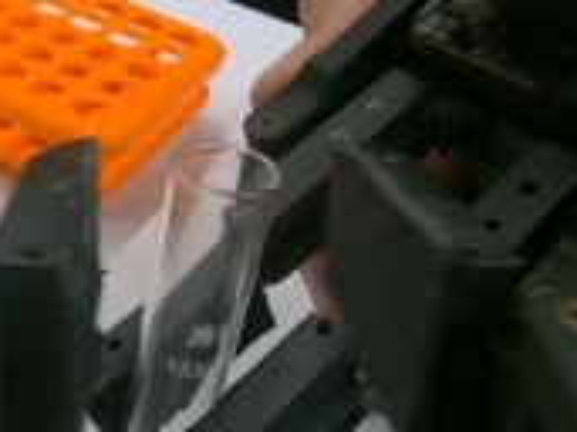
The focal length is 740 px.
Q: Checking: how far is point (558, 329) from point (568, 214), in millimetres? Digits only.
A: 66
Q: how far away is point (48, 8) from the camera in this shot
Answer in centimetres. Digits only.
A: 36.3
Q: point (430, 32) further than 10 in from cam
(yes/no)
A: No.
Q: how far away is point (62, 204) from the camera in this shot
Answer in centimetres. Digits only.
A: 8.4
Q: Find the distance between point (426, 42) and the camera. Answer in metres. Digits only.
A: 0.153
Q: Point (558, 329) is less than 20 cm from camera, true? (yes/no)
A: Yes.
